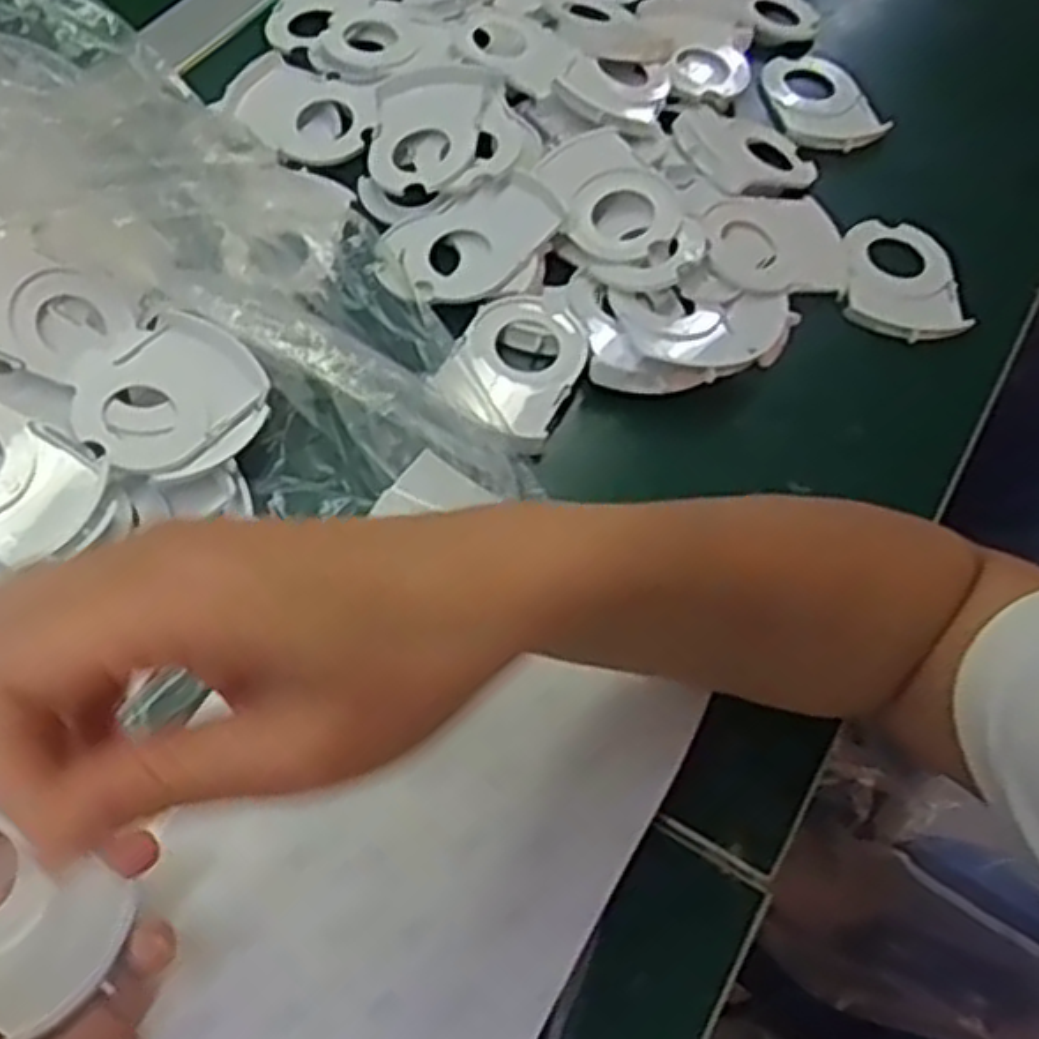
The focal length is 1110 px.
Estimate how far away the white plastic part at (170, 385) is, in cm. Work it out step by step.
Opposite edges: (73, 395), (268, 394)
Actual size: about 8.1 cm
Size in the image = sqrt((268 - 73)^2 + (395 - 394)^2) = 195 px
Depth = focal length * actual size / size in the image = 1110 * 8.1 / 195 = 46.1 cm
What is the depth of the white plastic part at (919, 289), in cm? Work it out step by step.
Opposite edges: (848, 319), (973, 319)
Actual size: about 6.3 cm
Size in the image = 973 - 848 = 125 px
Depth = focal length * actual size / size in the image = 1110 * 6.3 / 125 = 55.9 cm
